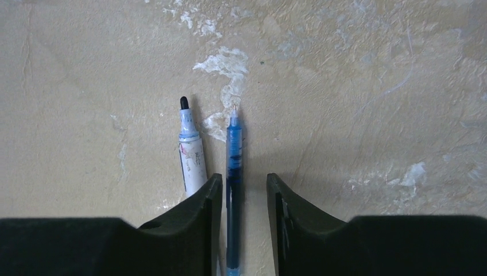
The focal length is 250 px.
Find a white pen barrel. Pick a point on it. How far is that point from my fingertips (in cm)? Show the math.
Where the fingertips would meet: pixel (244, 185), depth ≈ 14.8 cm
White pen barrel: pixel (192, 155), depth ≈ 15.0 cm
Forward = object depth − fingertip depth = 15.0 − 14.8 = 0.2 cm
Right of the fingertips ≈ -3.2 cm
Down from the fingertips ≈ -1.8 cm
Straight-line distance = √(forward² + right² + down²) = √(0.2² + (-3.2)² + (-1.8)²) = 3.7 cm
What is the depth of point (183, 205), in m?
0.095
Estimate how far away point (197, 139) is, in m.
0.151
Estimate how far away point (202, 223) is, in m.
0.098
